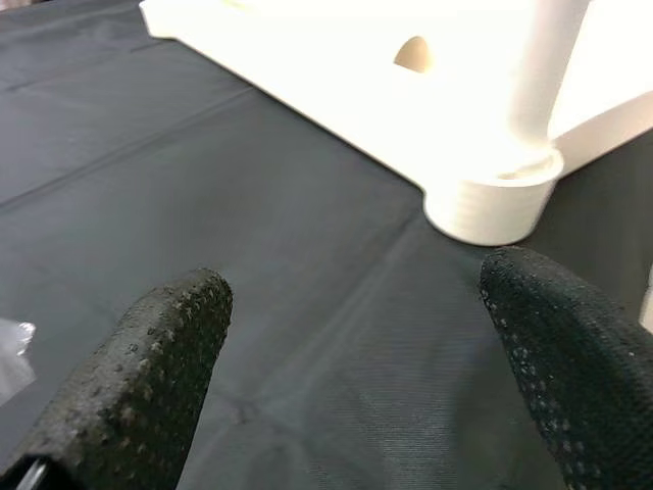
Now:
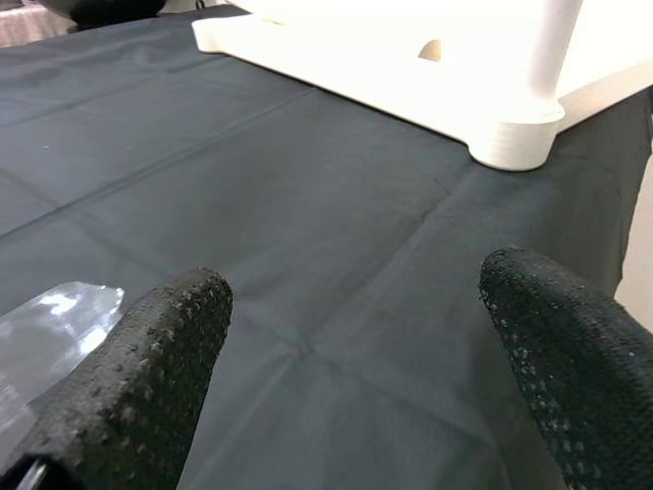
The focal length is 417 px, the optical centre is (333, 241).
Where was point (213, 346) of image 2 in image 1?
on the gripper
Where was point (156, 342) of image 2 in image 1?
on the gripper
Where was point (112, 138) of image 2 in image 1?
[58, 127]
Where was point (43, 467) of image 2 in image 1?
on the gripper
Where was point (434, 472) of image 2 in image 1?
out of view
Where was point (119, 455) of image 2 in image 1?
on the gripper
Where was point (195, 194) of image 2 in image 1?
[141, 195]
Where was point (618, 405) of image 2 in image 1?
on the gripper
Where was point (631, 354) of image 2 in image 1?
on the gripper
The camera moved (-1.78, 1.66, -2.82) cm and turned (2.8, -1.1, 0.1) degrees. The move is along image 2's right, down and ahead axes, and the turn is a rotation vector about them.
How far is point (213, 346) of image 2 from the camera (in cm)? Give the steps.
In image 1: it moves with the camera, so can't triangulate
Estimated depth ≈ 8.9 cm
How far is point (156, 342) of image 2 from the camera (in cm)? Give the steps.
In image 1: it moves with the camera, so can't triangulate
Estimated depth ≈ 6.7 cm
